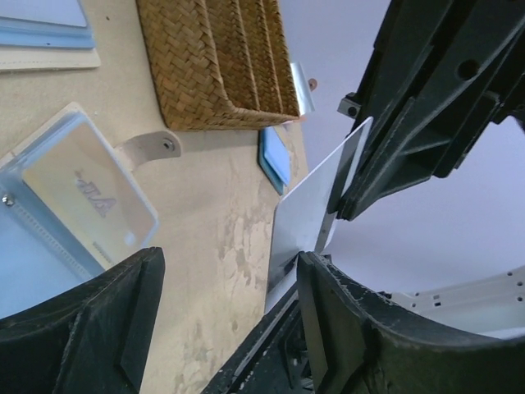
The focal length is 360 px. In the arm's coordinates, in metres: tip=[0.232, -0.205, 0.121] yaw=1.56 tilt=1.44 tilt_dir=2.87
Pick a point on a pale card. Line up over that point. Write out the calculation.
Pale card: at (309, 209)
Where the gripper would land: (50, 281)
Error right in the picture ≈ -0.008 m, after correcting for the viewing angle (in raw pixels, the point is right of the landing spot)
Error up in the picture ≈ 0.011 m
Picture right, in the arm's axes = (cos(yaw), sin(yaw)) = (cos(1.56), sin(1.56)) = (0.011, 1.000)
Picture up, in the arm's axes = (-sin(yaw), cos(yaw)) = (-1.000, 0.011)
Move = error right × picture right + error up × picture up = -0.008 × (0.011, 1.000) + 0.011 × (-1.000, 0.011) = (-0.011, -0.008) m
Goal = tip + move = (0.232, -0.205) + (-0.011, -0.008) = (0.221, -0.213) m
Distance to move = √((-0.011)² + (-0.008)²) = 0.014 m
Lined up before the move (within 0.02 m)? 0.014 < 0.02, so yes
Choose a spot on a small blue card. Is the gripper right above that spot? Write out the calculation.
Small blue card: at (274, 156)
Where the gripper would land: (50, 281)
Error right in the picture ≈ 0.300 m
Error up in the picture ≈ 0.245 m
Picture right, in the arm's axes = (cos(yaw), sin(yaw)) = (cos(1.56), sin(1.56)) = (0.011, 1.000)
Picture up, in the arm's axes = (-sin(yaw), cos(yaw)) = (-1.000, 0.011)
Move = error right × picture right + error up × picture up = 0.300 × (0.011, 1.000) + 0.245 × (-1.000, 0.011) = (-0.242, 0.303) m
Goal = tip + move = (0.232, -0.205) + (-0.242, 0.303) = (-0.010, 0.098) m
Distance to move = √((-0.242)² + 0.303²) = 0.388 m
Lined up (within 0.02 m)? 0.388 ≥ 0.02, so no
